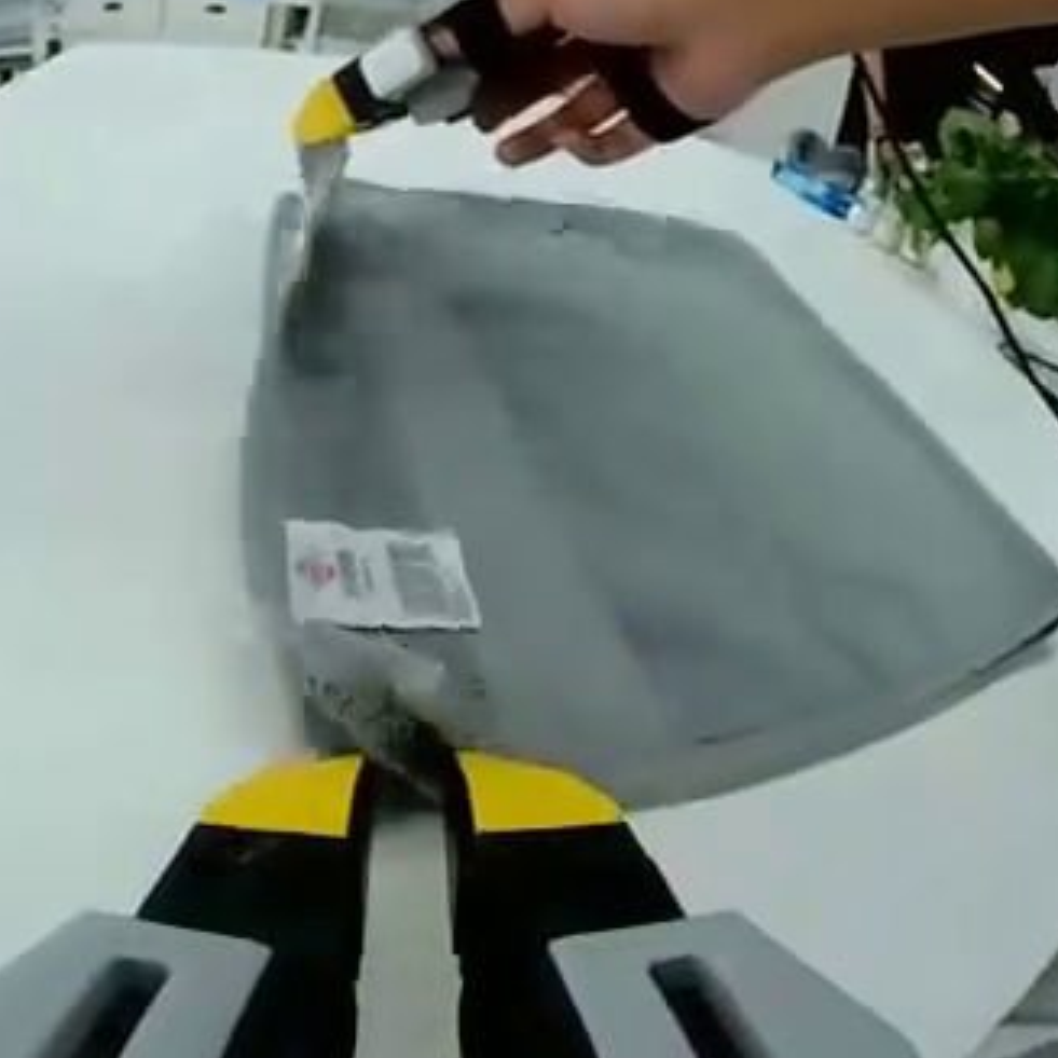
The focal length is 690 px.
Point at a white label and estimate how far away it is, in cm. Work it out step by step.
Position in the image: (376, 580)
Endpoints: (289, 570), (467, 583)
Span in the image = √((467 − 289)² + (583 − 570)²) = 178 px
True span ≈ 4.7 cm
Distance = focal length × true span / span in the image = 690 × 4.7 / 178 = 18.2 cm
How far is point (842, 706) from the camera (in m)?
0.17
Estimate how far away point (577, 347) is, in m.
0.31
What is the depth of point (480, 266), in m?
0.35
